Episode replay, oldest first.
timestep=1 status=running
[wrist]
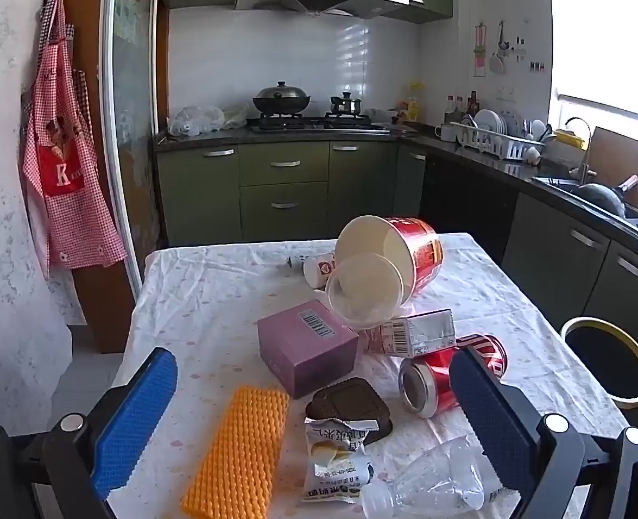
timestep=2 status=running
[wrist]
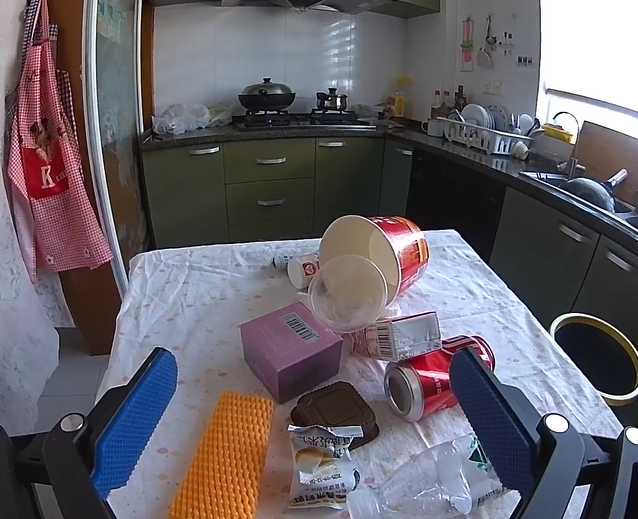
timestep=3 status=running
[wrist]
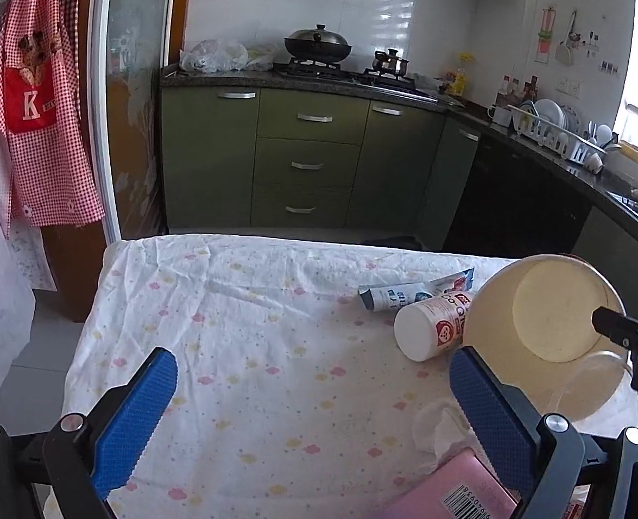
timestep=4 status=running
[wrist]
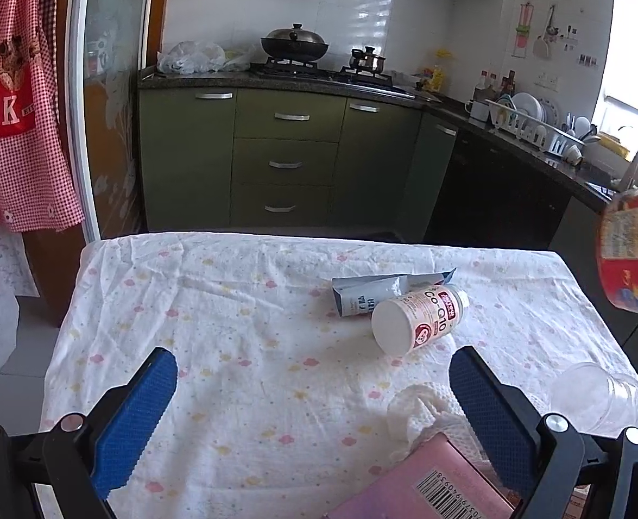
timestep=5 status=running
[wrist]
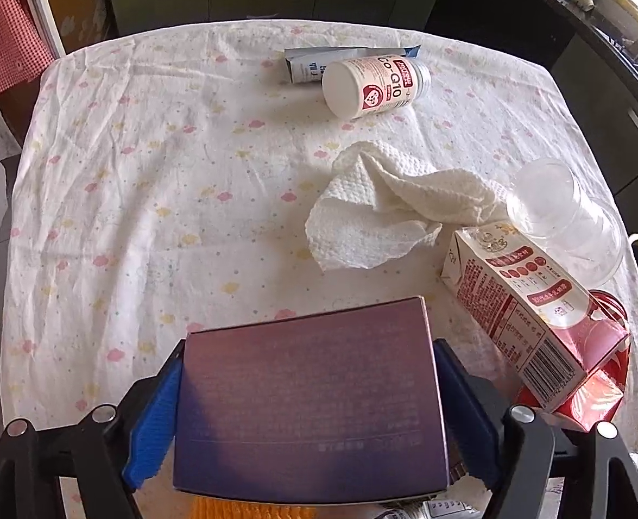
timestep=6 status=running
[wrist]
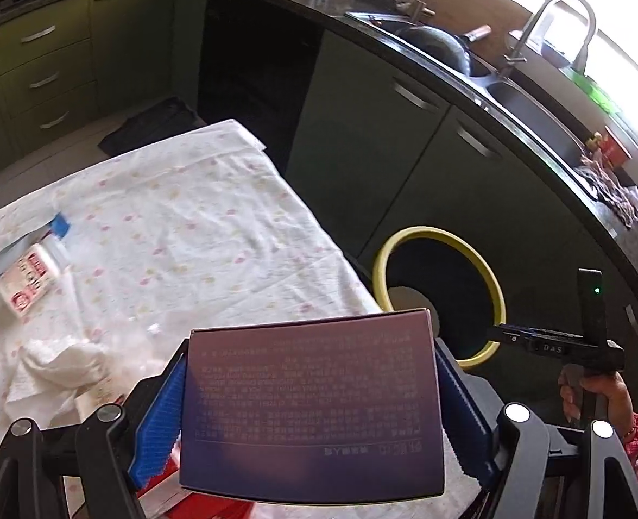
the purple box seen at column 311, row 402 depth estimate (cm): 8.6
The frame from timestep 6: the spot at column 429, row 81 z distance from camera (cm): 65.5
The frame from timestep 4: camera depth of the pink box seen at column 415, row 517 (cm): 11.2
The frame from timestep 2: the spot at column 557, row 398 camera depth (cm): 30.3
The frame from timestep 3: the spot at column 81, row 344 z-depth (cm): 20.9
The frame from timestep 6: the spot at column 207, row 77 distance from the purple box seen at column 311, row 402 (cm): 146.6
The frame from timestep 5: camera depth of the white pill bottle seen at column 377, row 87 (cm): 21.7
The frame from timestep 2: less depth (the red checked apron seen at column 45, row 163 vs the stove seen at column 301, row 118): red checked apron
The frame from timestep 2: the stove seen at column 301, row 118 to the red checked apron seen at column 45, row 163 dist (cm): 134.1
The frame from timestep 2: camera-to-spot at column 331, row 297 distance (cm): 35.0
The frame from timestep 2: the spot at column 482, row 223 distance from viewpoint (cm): 116.1
